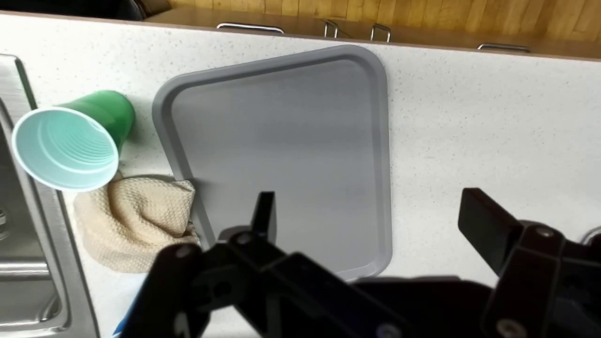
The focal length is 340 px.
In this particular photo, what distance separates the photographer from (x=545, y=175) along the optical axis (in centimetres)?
57.7

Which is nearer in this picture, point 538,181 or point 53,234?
point 53,234

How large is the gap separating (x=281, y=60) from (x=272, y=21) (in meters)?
0.814

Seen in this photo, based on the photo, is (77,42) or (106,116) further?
(77,42)

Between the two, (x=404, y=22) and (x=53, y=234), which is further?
(x=404, y=22)

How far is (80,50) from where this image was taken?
0.400m

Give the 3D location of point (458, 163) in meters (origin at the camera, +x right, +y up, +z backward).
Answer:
(0.246, 0.002, -0.544)

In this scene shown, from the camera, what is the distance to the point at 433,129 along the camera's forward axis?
0.510m

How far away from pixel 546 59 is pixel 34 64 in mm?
660

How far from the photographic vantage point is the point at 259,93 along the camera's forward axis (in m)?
0.449

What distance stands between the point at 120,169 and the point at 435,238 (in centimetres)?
52.5

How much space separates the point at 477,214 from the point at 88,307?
660 mm

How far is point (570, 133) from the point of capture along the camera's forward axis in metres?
0.542

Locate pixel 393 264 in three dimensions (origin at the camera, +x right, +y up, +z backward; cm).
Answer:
(16.6, -18.4, -63.3)

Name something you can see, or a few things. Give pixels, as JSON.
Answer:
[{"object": "blue cup", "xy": [121, 326]}]

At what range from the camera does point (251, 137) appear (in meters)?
0.476

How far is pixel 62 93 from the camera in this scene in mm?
419

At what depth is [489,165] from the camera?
1.814ft
